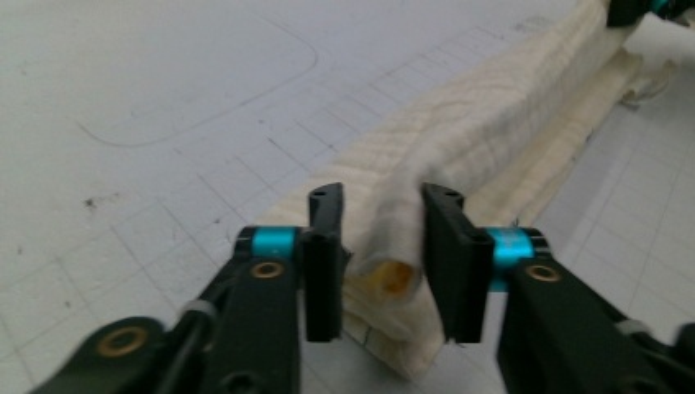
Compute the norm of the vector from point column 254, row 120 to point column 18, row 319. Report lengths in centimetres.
12.4 cm.
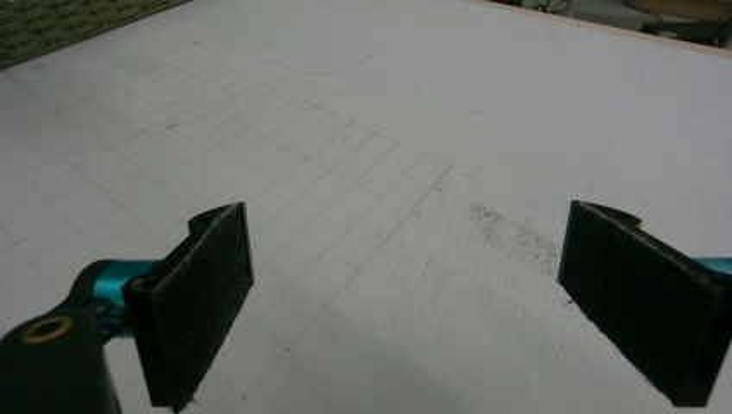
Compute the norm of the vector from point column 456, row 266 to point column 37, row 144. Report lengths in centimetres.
29.3 cm.
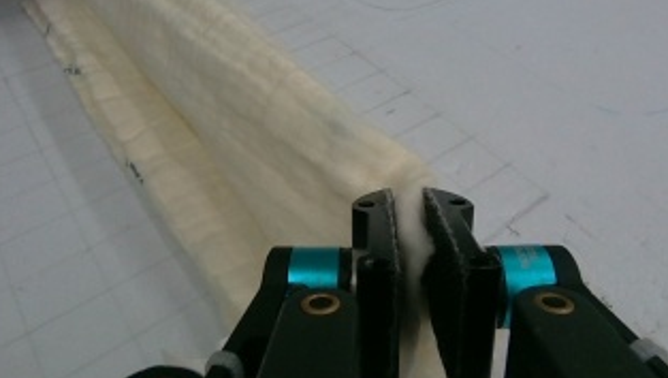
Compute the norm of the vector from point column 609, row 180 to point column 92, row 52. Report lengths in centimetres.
23.5 cm.
